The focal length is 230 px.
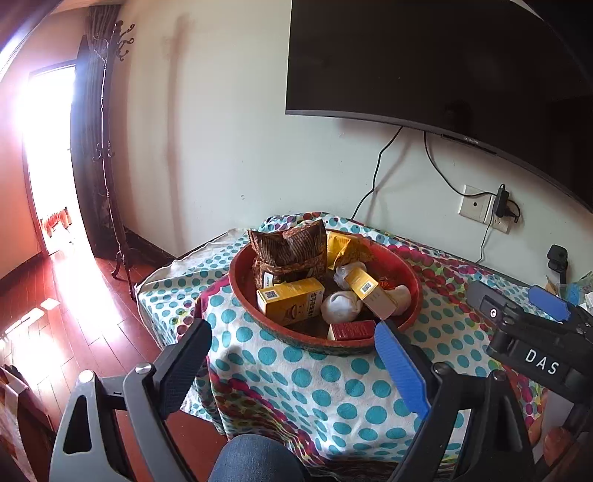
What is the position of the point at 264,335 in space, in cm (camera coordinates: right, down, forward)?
(-3.7, 10.5, 28.6)

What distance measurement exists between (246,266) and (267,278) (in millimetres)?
110

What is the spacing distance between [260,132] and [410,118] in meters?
0.502

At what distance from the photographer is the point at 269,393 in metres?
0.295

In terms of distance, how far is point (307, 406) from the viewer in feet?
0.787

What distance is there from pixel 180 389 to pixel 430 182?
0.649 metres

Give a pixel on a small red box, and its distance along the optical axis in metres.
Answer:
(352, 330), 0.263 metres

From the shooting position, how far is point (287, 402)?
0.276m

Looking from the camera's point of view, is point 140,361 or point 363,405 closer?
point 363,405

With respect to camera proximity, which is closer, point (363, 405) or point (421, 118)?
point (363, 405)

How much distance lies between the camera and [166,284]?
0.566 m

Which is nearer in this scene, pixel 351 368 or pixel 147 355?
pixel 351 368

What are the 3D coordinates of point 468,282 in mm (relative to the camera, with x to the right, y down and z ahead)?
(403, 62, 406)

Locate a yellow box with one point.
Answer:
(293, 300)

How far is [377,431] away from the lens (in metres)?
0.187

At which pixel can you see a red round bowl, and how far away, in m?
[410, 276], 0.376 m

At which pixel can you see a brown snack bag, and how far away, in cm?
(293, 245), 31.7 cm

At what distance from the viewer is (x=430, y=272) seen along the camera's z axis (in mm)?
441

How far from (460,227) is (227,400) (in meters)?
0.692

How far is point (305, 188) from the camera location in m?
0.709

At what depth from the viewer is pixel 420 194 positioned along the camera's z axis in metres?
0.535

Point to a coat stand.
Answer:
(108, 148)

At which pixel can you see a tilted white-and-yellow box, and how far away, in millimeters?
[371, 293], 268 millimeters
